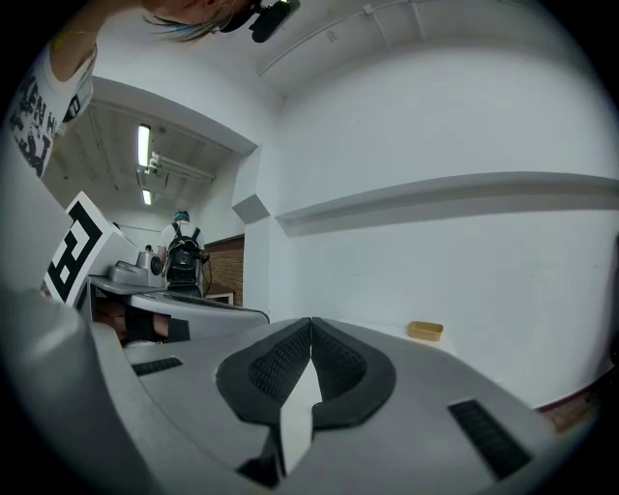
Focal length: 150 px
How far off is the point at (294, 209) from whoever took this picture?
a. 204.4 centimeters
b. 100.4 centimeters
b
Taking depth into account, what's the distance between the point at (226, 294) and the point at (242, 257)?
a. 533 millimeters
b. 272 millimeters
a
